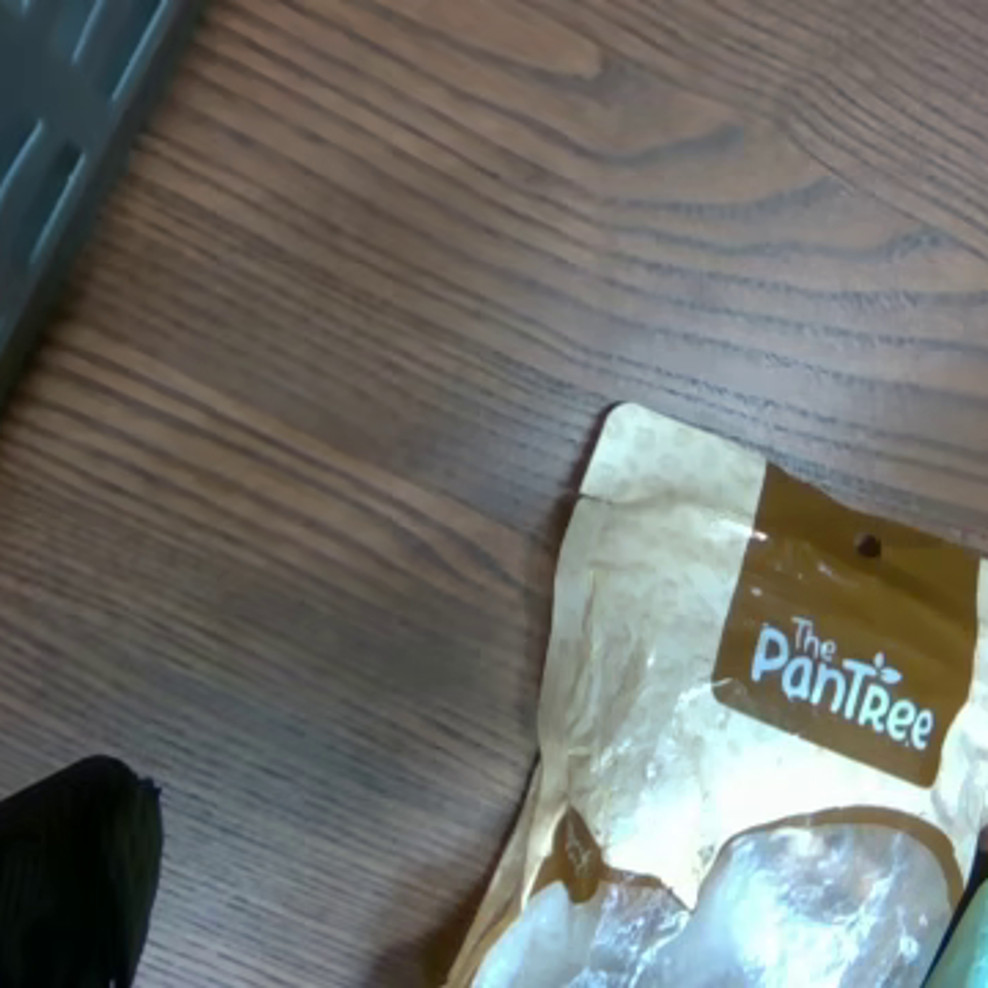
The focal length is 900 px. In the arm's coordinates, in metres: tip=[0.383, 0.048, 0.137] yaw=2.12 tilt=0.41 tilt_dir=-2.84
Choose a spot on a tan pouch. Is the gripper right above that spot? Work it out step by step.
Tan pouch: at (816, 676)
Spot straight below the gripper: (508, 591)
Offset right in the picture ≈ 0.073 m
Offset up in the picture ≈ -0.017 m
Picture right, in the arm's axes = (cos(yaw), sin(yaw)) = (cos(2.12), sin(2.12)) = (-0.522, 0.853)
Picture up, in the arm's axes = (-sin(yaw), cos(yaw)) = (-0.853, -0.522)
Move = offset right × picture right + offset up × picture up = 0.073 × (-0.522, 0.853) + (-0.017) × (-0.853, -0.522) = (-0.024, 0.071) m
Target = tip + move = (0.383, 0.048) + (-0.024, 0.071) = (0.359, 0.119) m
Length of the move = √((-0.024)² + 0.071²) = 0.075 m
Lined up (within 0.02 m)? 0.075 ≥ 0.02, so no
